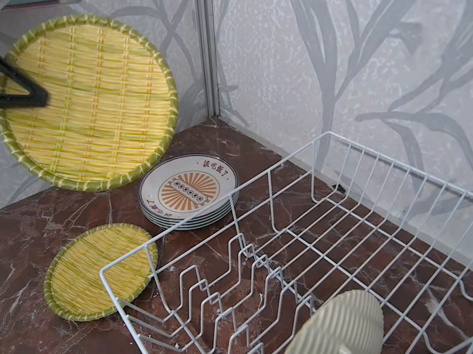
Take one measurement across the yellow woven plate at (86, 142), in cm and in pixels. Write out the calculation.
True span ≈ 17.6 cm
Edge pixels: (72, 189), (104, 17)
Apparent span = √((104 − 72)² + (189 − 17)²) = 175 px
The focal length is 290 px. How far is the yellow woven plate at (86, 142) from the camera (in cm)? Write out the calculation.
Depth = focal length × true span / apparent span = 290 × 17.6 / 175 = 29.2 cm
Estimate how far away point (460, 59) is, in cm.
39.4
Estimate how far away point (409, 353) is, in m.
0.373
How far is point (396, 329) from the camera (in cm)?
39.5
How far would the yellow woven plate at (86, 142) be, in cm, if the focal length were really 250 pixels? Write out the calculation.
Depth = focal length × true span / apparent span = 250 × 17.6 / 175 = 25.1 cm
